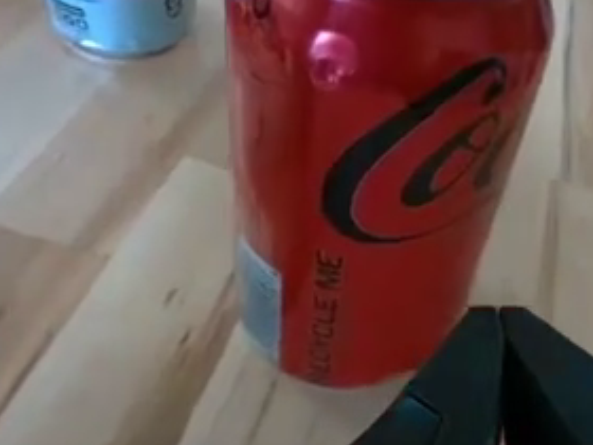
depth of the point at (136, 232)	9.2 inches
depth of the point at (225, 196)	9.7 inches
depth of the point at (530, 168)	10.4 inches
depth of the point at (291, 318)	6.8 inches
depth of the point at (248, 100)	5.3 inches
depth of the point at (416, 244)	5.8 inches
